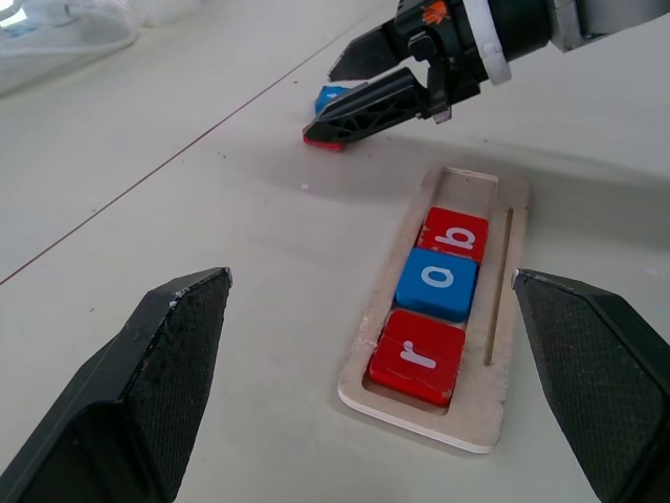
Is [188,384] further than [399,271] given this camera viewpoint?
No

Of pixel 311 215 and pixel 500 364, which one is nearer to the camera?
pixel 500 364

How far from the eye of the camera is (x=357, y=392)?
16.0 centimetres

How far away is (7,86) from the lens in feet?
1.226

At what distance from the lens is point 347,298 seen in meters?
0.196

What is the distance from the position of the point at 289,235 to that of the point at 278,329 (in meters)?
0.061

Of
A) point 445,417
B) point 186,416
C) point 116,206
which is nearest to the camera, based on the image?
point 186,416

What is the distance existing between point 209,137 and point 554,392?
28.4cm

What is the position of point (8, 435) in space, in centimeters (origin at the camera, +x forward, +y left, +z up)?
(15.7, 12.6, -7.0)

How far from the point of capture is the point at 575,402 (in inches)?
2.99

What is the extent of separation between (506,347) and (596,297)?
10.1 cm

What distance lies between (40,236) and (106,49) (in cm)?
29.1

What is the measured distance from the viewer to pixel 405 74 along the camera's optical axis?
220mm

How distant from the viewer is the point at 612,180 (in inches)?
10.09

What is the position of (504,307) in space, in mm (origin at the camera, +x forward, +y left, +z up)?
(185, -75, -24)

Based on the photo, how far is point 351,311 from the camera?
19.1 centimetres

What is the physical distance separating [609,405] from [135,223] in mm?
240

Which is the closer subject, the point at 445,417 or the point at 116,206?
the point at 445,417

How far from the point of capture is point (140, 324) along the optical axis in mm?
69

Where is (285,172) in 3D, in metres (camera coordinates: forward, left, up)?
(0.270, 0.033, 0.053)

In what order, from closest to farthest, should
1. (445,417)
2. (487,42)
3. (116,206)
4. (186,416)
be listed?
(186,416)
(445,417)
(487,42)
(116,206)

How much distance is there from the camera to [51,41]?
400 millimetres

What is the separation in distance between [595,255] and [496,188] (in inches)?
2.62
